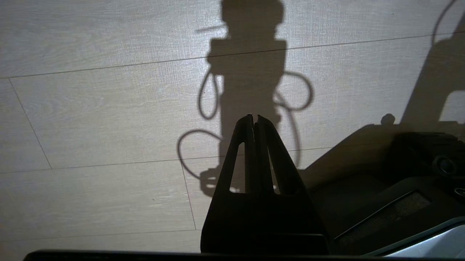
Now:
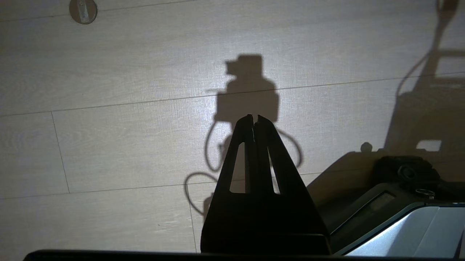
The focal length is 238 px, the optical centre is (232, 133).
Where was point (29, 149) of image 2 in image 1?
out of view
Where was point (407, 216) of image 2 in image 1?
[447, 232]
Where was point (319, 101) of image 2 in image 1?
[339, 64]
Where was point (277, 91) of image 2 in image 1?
[287, 51]
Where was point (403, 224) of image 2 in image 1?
[439, 240]
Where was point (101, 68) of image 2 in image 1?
[59, 21]
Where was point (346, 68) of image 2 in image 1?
[379, 20]
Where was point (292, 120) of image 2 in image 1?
[303, 88]
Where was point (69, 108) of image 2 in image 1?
[30, 73]
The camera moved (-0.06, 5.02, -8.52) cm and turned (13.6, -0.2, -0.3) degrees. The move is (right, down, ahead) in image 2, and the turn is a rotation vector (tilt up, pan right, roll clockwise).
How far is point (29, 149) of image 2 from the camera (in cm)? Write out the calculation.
Same point in image 1: out of view, so can't triangulate
Depth by eye ≈ 55.8 cm
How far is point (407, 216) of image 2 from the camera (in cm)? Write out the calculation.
Same point in image 1: (447, 232)
Lens distortion: small
With the camera's turn undone = (447, 232) rotated by (-13.6, 0.2, 0.3) degrees = (479, 309)
Shift in y = 309 − 216 = 93 px
Pixels from centre = 309 − 133 = 176 px
Depth = (focal length × move down − pixels from centre × move ahead) / shift = (238 × 5.02 − 176 × (-8.52)) / 93 = (1194.76 − (-1499.52)) / 93 = 2694.28 / 93 = 29.0 cm
